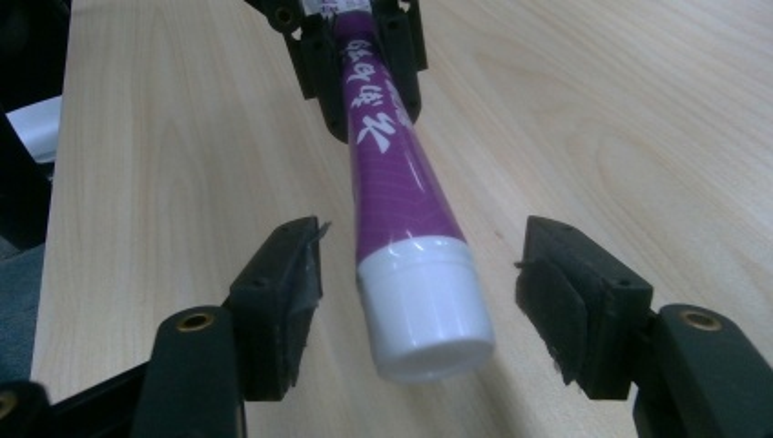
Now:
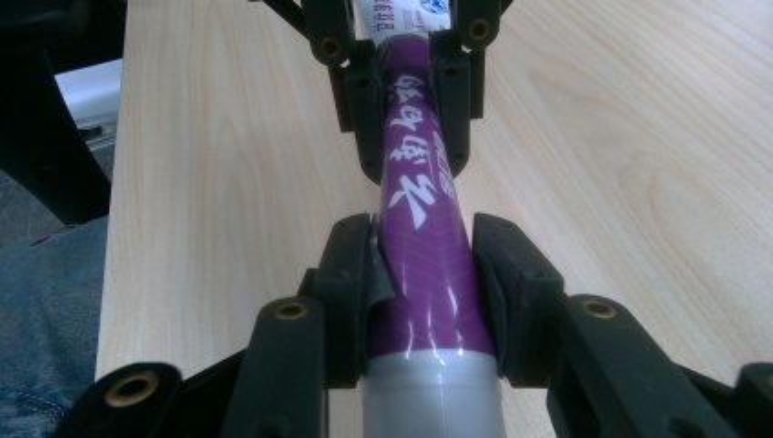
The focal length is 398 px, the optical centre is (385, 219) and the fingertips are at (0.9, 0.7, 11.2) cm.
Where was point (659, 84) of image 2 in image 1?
[601, 54]
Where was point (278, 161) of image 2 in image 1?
[223, 160]
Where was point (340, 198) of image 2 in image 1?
[286, 191]
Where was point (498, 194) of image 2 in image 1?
[447, 172]
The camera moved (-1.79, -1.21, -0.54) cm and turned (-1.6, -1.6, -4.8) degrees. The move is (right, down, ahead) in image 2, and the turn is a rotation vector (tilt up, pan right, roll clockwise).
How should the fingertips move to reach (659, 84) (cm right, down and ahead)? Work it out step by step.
Match in image 1: (601, 54)
Lens distortion: small
With the camera's turn undone = (601, 54) rotated by (1.6, 1.6, 4.8) degrees = (632, 58)
Disparity in x = 632 - 659 = -27 px
Pixels from centre = 632 - 385 = 247 px
Depth = (focal length × move right - pixels from centre × move ahead) / disparity = (398 × (-1.79) - 247 × (-0.54)) / (-27) = (-712.42 - (-133.38)) / (-27) = -579.04 / (-27) = 21.4 cm
Right of the camera ≈ 14.9 cm
Down from the camera ≈ -7.3 cm
From the fingertips = (right, down, depth) - fingertips = (14.9, -7.3, 21.4) - (0.9, 0.7, 11.2) = (14.0, -8.0, 10.2) cm
Between the fingers? no
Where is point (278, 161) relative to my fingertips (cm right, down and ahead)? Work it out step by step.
Match in image 1: (223, 160)
Lens distortion: small
With the camera's turn undone = (223, 160) rotated by (1.6, 1.6, 4.8) degrees = (241, 136)
Disparity in x = 241 - 278 = -37 px
Pixels from centre = 241 - 385 = -144 px
Depth = (focal length × move right - pixels from centre × move ahead) / disparity = (398 × (-1.79) - (-144) × (-0.54)) / (-37) = (-712.42 - 77.76) / (-37) = -790.18 / (-37) = 21.4 cm
Right of the camera = (x - centre x) × depth / focal length = (278 - 385) × 21.4 / 398 = -5.8 cm
Down from the camera = (y - centre y) × depth / focal length = (161 - 219) × 21.4 / 398 = -3.1 cm
From the fingertips = (right, down, depth) - fingertips = (-5.8, -3.1, 21.4) - (0.9, 0.7, 11.2) = (-6.7, -3.8, 10.2) cm
Between the fingers? no
